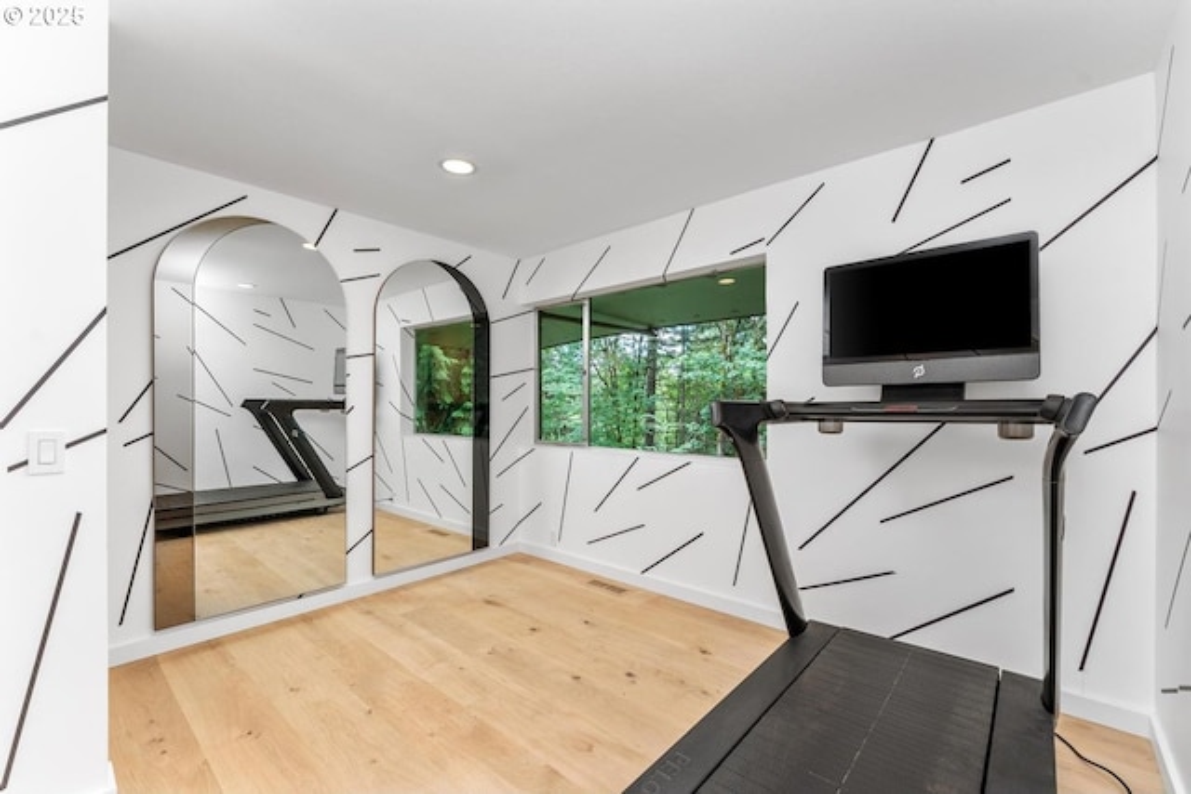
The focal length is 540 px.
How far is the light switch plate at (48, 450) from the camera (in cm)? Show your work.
Edges: (46, 430), (46, 474)
Real span ≈ 12.0 cm
Span in the image = 474 - 430 = 44 px
Distance from the camera = focal length * real span / span in the image = 540 * 12.0 / 44 = 147.3 cm
